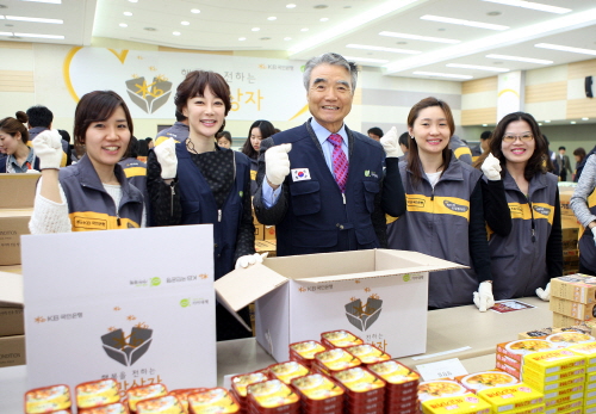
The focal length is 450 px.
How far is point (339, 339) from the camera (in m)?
1.099
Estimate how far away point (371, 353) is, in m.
0.997
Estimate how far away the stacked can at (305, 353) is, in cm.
104.4
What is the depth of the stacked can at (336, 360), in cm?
95.7
